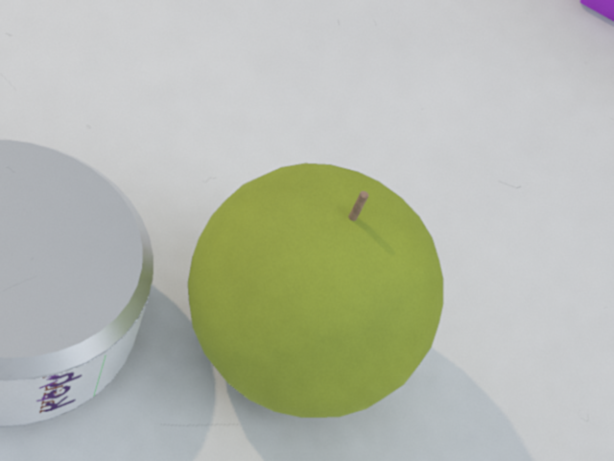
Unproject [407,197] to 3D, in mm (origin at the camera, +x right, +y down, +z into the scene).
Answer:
(38, -13, 430)

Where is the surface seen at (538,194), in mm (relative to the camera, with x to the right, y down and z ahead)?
(92, -14, 452)

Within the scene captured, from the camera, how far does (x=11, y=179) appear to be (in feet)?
1.106

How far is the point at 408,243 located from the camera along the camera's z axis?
1.056 ft

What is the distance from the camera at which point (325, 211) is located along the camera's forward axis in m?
0.317

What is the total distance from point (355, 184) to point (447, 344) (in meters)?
0.089

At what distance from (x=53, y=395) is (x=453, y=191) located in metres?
0.187

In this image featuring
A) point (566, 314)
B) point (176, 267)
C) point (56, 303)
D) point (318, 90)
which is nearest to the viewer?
point (56, 303)

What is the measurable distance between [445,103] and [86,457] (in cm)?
22.1

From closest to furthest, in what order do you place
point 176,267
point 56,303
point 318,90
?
point 56,303
point 176,267
point 318,90

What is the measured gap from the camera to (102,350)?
0.314 metres

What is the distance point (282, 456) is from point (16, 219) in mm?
106

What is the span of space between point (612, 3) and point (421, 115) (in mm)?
134

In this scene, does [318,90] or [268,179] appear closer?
[268,179]

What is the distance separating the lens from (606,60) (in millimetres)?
521

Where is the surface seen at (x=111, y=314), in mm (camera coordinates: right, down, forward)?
(-55, 23, 318)

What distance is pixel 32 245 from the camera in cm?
32.5

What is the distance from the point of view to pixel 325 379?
31.4 centimetres

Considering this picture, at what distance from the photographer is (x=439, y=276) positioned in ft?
1.090

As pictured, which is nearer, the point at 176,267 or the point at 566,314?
the point at 176,267

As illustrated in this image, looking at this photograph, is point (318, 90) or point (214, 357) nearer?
point (214, 357)

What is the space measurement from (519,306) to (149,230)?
5.36 inches

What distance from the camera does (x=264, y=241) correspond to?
312 millimetres
